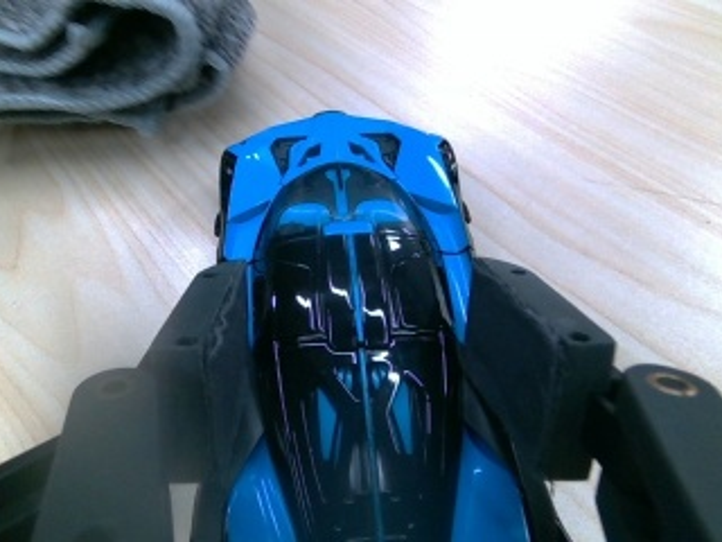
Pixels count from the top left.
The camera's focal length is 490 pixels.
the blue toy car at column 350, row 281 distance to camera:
8.8cm
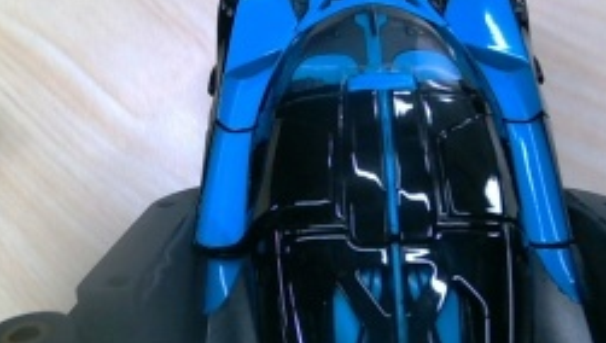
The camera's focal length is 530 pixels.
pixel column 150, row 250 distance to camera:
7.4cm
